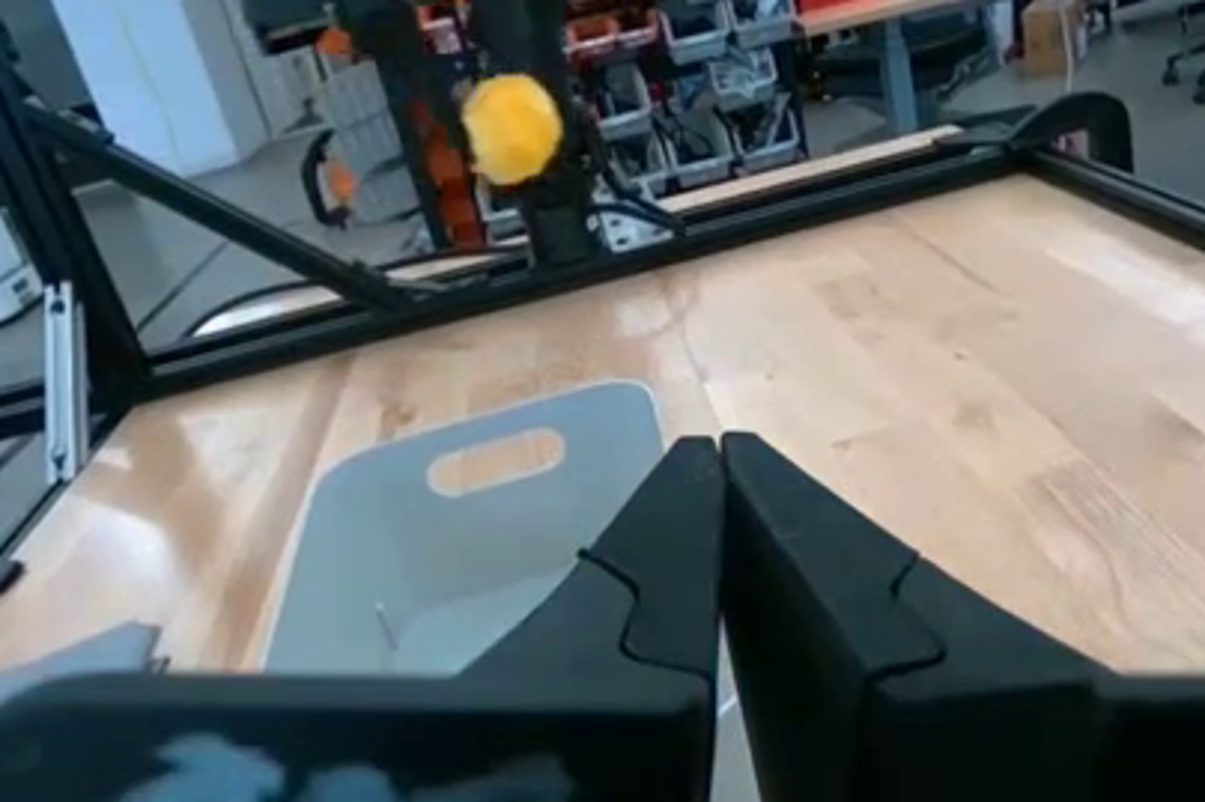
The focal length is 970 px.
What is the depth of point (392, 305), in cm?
73.9
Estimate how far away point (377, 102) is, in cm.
256.1
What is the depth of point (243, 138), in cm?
494.7
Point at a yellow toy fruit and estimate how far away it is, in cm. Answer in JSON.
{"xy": [511, 120], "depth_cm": 42.4}
